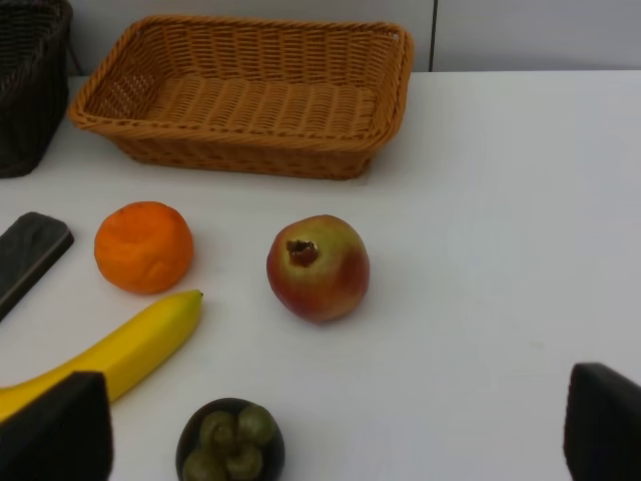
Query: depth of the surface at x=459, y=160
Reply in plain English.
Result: Looks like 56.2 cm.
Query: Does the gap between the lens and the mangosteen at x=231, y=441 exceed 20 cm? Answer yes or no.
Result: yes
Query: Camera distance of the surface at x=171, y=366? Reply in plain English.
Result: 43.9 cm from the camera.
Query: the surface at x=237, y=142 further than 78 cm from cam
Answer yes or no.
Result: no
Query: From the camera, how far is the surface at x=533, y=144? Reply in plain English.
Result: 56.9 cm from the camera.
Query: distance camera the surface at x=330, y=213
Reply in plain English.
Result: Roughly 53.0 cm.
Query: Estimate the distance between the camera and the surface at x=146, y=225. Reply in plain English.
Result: Roughly 46.4 cm from the viewpoint.
